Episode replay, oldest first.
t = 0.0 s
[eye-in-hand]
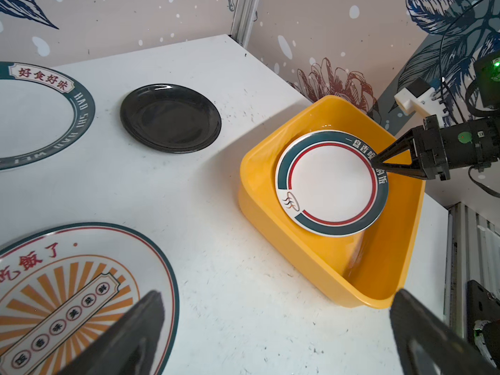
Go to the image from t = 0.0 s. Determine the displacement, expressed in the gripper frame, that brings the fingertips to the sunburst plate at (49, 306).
20.5 cm to the left / 11.7 cm down / 8.0 cm forward
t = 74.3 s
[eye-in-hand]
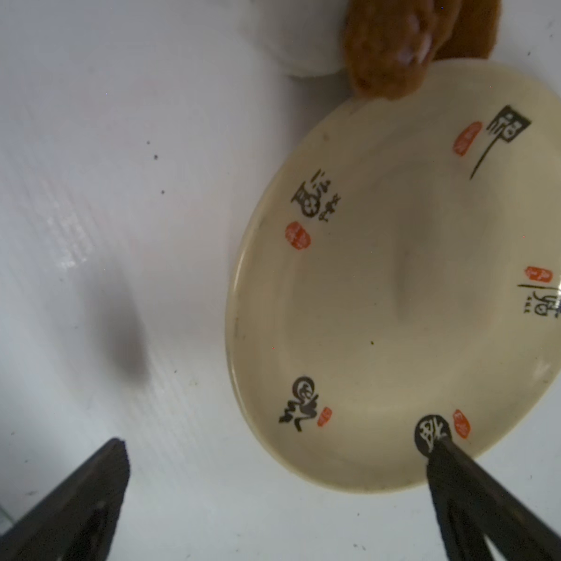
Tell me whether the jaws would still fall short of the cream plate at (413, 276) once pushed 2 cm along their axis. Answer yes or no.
Yes
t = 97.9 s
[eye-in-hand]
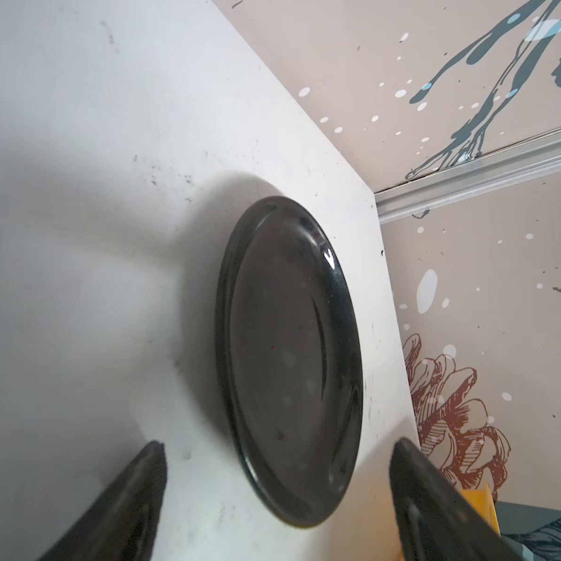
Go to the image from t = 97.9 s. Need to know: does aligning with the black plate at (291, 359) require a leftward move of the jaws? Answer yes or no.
No
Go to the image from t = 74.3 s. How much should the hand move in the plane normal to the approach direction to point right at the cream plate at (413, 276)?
5.4 cm to the right / 3.2 cm up
